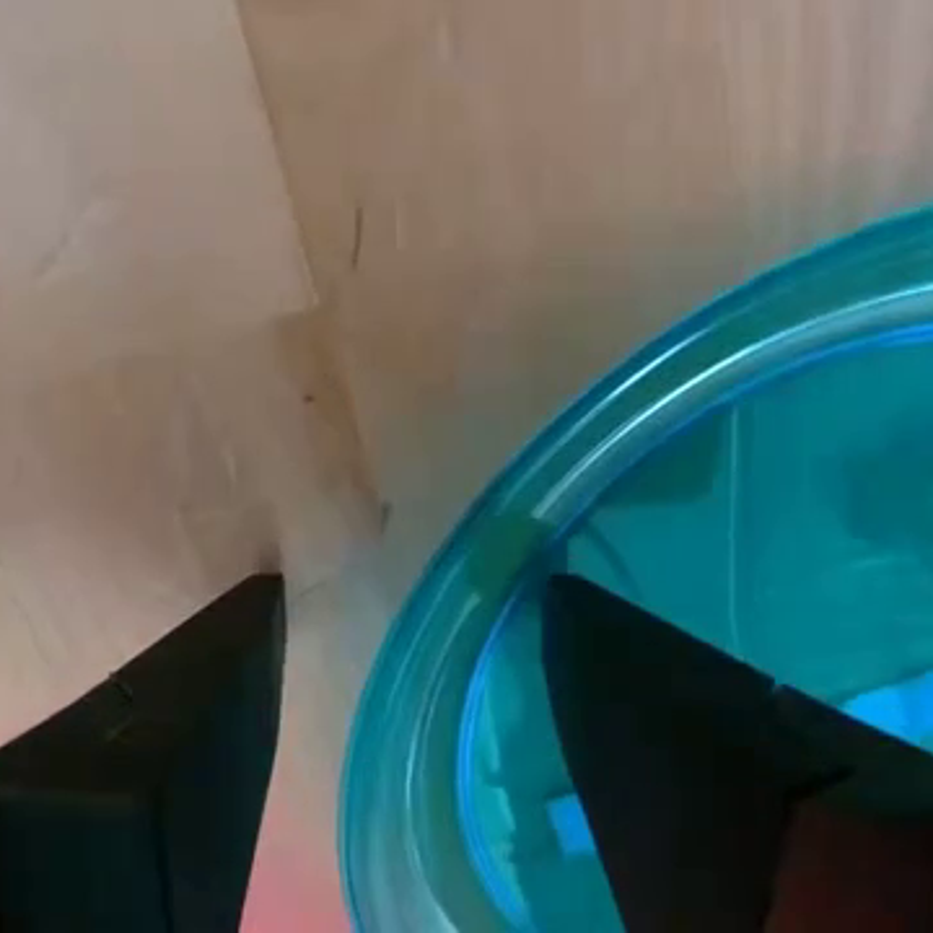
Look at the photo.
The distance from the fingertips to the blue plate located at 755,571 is 1.8 inches.
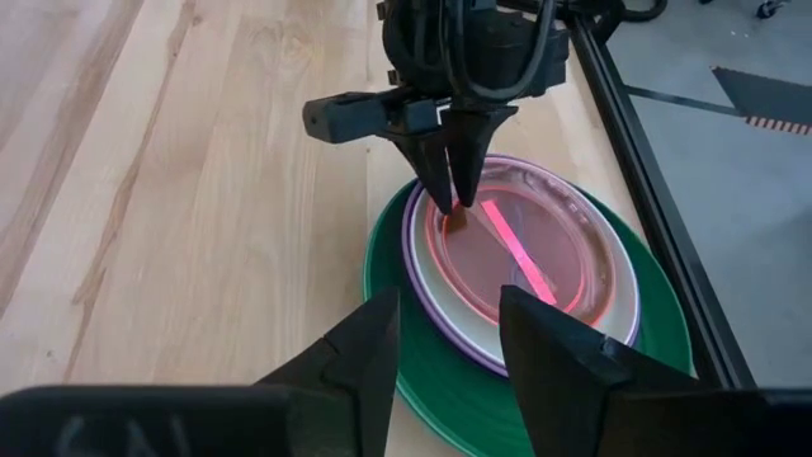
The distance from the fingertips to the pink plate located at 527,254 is 8.9 inches.
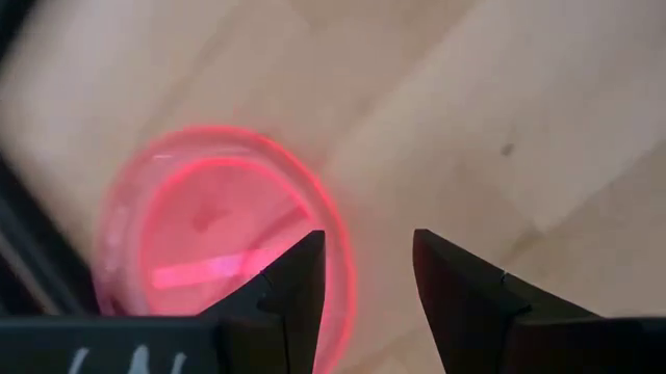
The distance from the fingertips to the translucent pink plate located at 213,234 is 4.6 inches.
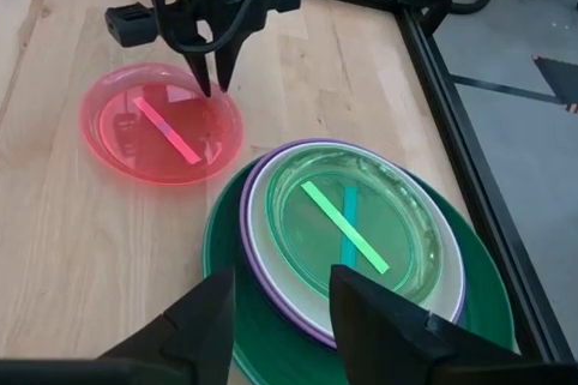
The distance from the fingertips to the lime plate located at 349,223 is 9.0 inches.
